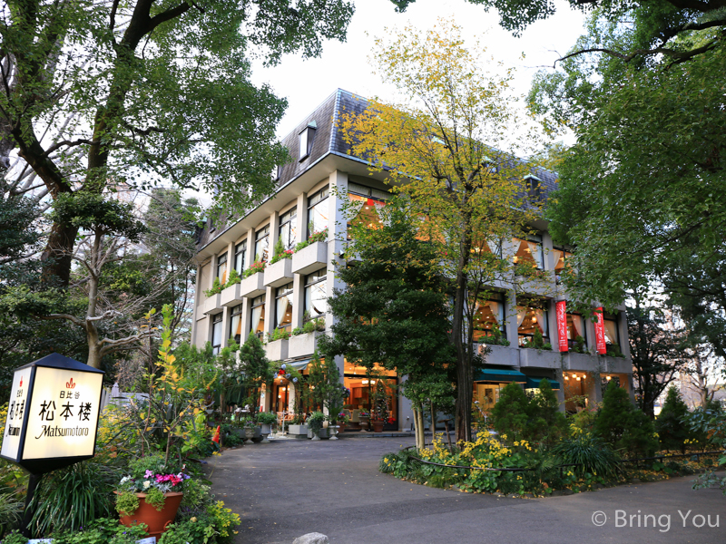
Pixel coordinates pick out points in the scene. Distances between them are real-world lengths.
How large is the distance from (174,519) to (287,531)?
1.40m

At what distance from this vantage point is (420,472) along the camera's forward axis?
9.47m

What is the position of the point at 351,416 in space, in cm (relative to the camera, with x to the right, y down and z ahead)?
(-53, 697, 2306)

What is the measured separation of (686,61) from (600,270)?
4.63 meters

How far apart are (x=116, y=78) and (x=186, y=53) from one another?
3271 mm

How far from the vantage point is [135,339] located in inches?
396

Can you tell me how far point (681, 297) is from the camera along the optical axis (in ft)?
65.1

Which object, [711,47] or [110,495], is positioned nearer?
[110,495]

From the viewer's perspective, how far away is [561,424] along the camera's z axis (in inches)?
393

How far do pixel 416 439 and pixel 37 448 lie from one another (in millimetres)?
7726

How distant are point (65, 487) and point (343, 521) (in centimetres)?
334

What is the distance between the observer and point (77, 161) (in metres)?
11.5

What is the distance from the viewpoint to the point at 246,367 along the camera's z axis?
19.0 m

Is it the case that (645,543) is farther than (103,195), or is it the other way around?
(103,195)

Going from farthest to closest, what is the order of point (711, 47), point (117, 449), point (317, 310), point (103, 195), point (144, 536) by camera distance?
point (317, 310) > point (103, 195) > point (711, 47) > point (117, 449) > point (144, 536)

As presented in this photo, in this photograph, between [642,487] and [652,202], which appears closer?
[652,202]

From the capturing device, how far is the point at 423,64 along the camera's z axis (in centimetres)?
1118

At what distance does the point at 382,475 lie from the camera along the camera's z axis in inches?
400

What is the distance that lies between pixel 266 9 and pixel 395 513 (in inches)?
449

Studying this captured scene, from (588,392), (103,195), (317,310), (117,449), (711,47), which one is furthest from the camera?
(588,392)

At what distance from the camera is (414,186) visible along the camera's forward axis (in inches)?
452

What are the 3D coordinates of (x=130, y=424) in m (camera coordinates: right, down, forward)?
(-3.16, 2.08, 6.61)

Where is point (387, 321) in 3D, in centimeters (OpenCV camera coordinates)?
(54, 109, 1051)
